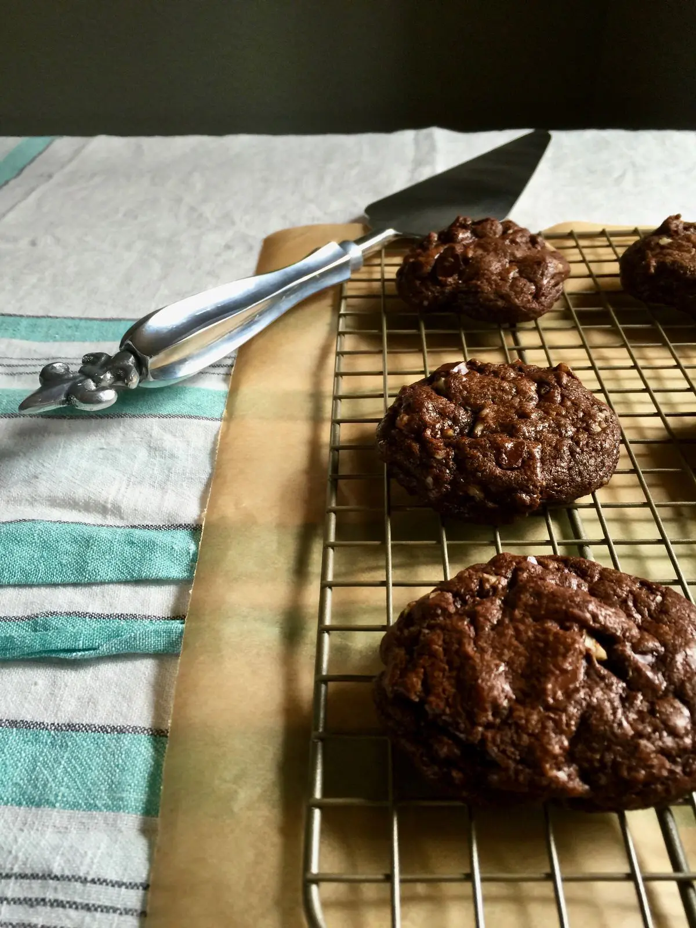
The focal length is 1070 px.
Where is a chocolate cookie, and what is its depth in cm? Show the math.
Position in the image: (499, 440)
Edge pixels: (377, 440), (618, 438)
Size in the image = √((618 − 377)² + (440 − 438)²) = 241 px
Actual size ≈ 7.6 cm
Depth = focal length × actual size ÷ size in the image = 1070 × 7.6 ÷ 241 = 33.7 cm
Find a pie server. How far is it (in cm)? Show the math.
Position in the image: (279, 290)
Edge pixels: (20, 408), (547, 145)
Size in the image = √((547 − 20)² + (408 − 145)²) = 589 px
Actual size ≈ 22.2 cm
Depth = focal length × actual size ÷ size in the image = 1070 × 22.2 ÷ 589 = 40.3 cm
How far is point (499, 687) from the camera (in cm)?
27.6
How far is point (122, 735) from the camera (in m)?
0.300
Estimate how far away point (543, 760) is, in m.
0.267
